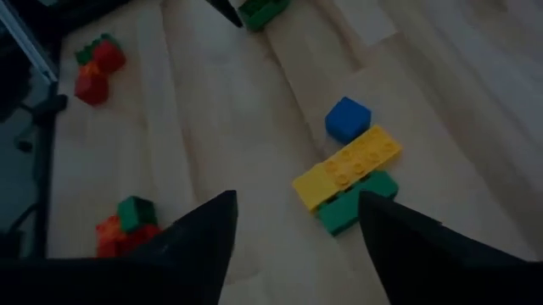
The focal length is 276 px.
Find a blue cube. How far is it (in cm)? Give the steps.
Pixel: (347, 118)
Endpoints: (333, 138), (361, 105)
Span in pixels = sqrt((361 - 333)^2 + (138 - 105)^2) = 43 px
True span: about 3.9 cm
Depth = focal length * true span / span in pixels = 276 * 3.9 / 43 = 25.0 cm
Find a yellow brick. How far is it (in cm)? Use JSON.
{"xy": [347, 168], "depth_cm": 23.6}
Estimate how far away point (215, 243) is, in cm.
8.0
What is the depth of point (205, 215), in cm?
8.1
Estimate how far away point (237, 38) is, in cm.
36.7
